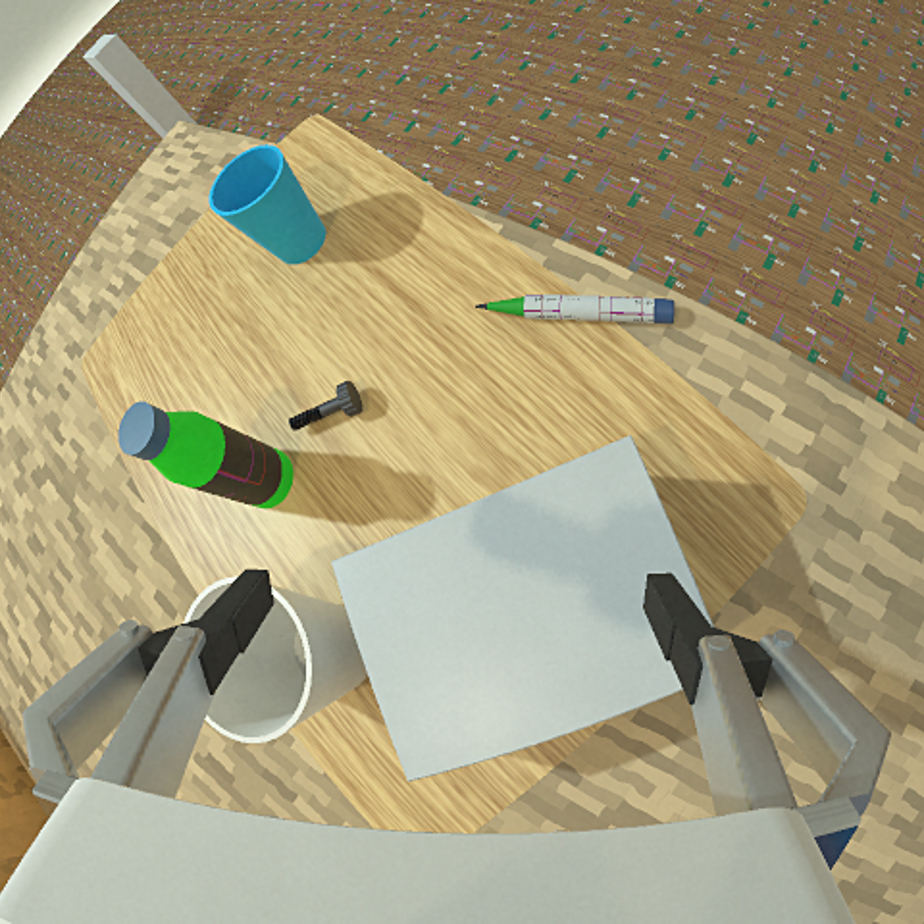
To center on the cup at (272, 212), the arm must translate left.
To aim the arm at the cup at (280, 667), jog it 129 millimetres to the left and 154 millimetres down.
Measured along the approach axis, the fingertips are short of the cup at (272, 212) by 279 millimetres.
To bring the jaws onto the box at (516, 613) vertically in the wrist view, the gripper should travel 67 millimetres down.
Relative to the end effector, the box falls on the right.
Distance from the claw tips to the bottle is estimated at 227 millimetres.
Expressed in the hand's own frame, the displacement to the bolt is 89 millimetres to the left, 1 millimetre up and 244 millimetres forward.
